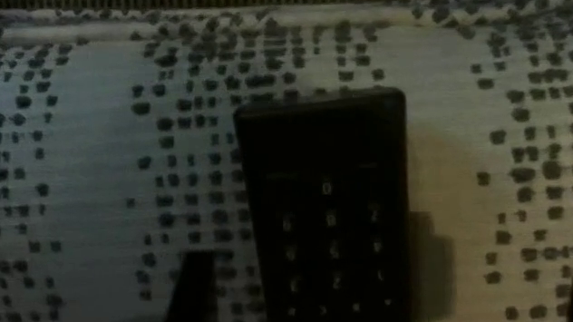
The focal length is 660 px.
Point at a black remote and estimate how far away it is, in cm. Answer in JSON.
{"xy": [328, 253], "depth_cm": 19.4}
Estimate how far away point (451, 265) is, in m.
0.21
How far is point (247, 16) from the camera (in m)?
0.26
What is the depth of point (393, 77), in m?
0.22
